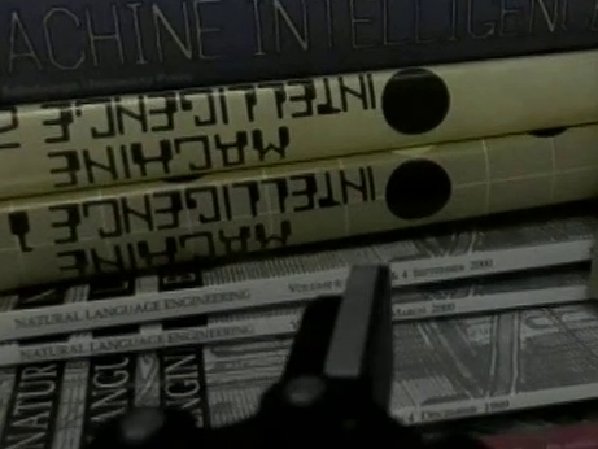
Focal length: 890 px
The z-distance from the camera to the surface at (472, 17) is eleven inches.
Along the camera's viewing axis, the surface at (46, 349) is twelve inches out.
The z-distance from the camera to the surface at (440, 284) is twelve inches.
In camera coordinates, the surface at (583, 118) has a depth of twelve inches.
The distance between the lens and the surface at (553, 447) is ten inches.
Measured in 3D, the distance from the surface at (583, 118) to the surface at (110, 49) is six inches.
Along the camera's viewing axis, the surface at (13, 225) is eleven inches out.
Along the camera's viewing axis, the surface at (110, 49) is eleven inches out.
